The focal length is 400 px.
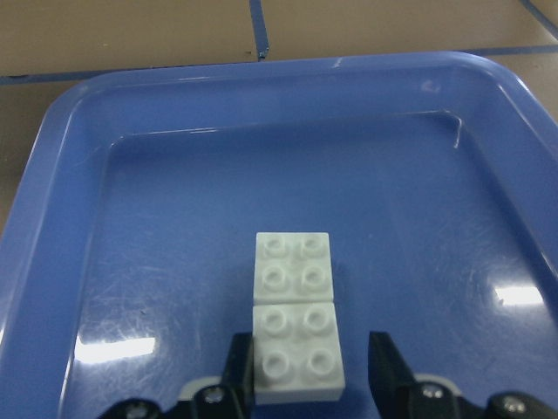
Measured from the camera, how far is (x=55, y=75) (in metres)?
0.289

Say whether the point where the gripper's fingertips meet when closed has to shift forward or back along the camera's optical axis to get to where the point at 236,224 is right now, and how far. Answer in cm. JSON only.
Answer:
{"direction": "forward", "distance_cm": 4.6}

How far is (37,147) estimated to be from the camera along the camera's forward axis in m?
0.199

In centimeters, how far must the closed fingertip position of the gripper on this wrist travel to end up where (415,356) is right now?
4.3

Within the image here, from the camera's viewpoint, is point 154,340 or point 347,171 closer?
point 154,340

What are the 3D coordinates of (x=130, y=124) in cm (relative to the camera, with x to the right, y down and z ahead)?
(-9.2, -4.9, 24.0)

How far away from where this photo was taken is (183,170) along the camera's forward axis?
22.9 cm

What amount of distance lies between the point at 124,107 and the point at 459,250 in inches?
7.81

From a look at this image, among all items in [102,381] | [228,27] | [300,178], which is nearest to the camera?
[102,381]

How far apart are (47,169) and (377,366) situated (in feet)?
0.560

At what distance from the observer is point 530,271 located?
0.188 m

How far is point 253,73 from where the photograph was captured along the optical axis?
235mm

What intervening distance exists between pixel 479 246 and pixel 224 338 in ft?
0.422

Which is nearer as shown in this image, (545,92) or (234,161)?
(234,161)

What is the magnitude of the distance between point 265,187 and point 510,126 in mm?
140

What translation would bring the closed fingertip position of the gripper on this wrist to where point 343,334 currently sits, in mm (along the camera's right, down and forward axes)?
(14, -6, 11)

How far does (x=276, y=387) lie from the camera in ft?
0.451

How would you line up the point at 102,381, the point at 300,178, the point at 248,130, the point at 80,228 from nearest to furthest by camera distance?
1. the point at 102,381
2. the point at 80,228
3. the point at 300,178
4. the point at 248,130

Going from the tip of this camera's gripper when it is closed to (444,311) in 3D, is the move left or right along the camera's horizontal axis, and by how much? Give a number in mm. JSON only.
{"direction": "right", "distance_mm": 59}

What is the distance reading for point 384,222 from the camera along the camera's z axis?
206 millimetres

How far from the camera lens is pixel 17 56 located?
30.5 cm

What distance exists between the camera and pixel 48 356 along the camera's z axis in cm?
15.8

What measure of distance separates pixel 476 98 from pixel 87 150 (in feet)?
0.756

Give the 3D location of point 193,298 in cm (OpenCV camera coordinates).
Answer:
(-4.0, 4.1, 18.0)

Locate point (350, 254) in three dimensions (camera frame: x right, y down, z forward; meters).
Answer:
(0.032, 0.023, 0.195)
